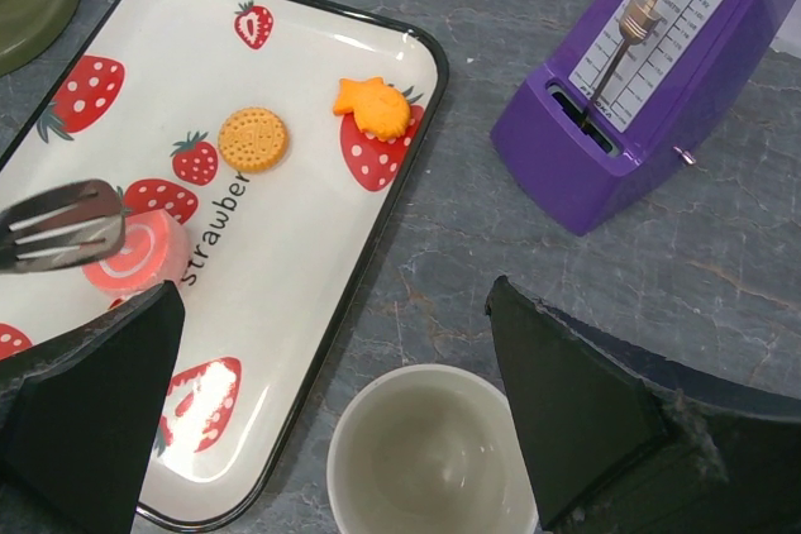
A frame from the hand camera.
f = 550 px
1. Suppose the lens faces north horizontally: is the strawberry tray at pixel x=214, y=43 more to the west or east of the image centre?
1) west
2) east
1)
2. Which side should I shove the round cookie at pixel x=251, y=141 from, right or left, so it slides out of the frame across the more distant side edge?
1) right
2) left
2)
